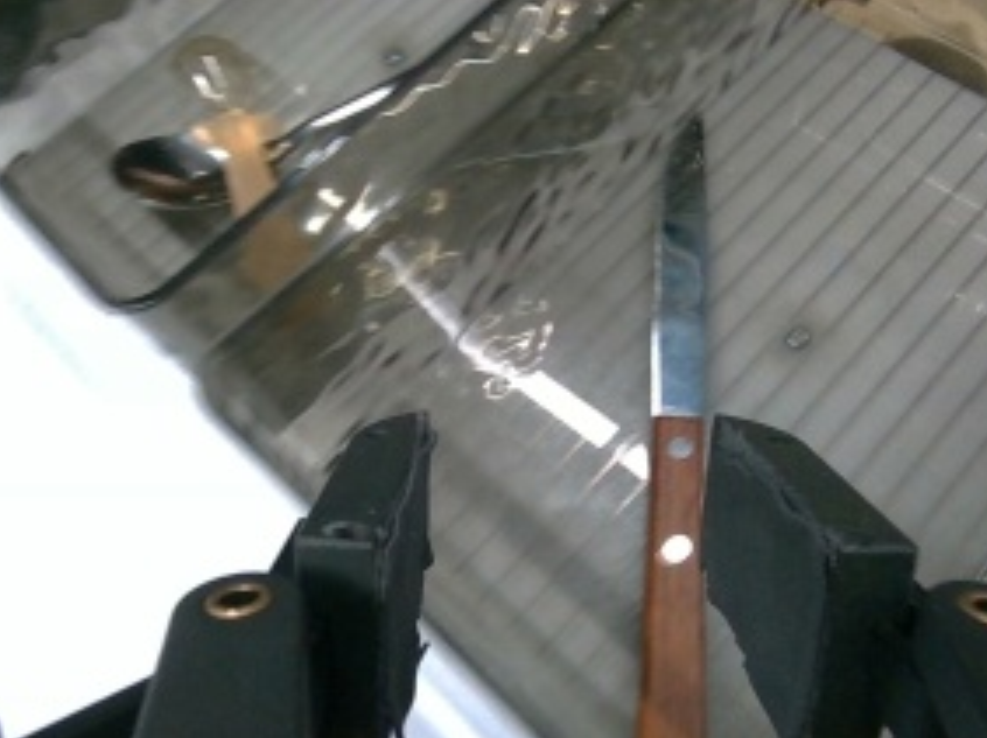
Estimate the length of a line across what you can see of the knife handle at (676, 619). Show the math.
True size ≈ 1.4 cm
Edges: (645, 619), (701, 619)
Size in pixels = 701 − 645 = 56 px
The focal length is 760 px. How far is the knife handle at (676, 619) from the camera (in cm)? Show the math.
Depth = focal length × true size / size in pixels = 760 × 1.4 / 56 = 19.0 cm
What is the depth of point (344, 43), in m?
0.28
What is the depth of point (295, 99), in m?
0.27
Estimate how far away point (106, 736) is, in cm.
6.3
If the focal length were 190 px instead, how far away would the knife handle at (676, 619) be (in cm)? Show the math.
Depth = focal length × true size / size in pixels = 190 × 1.4 / 56 = 4.8 cm
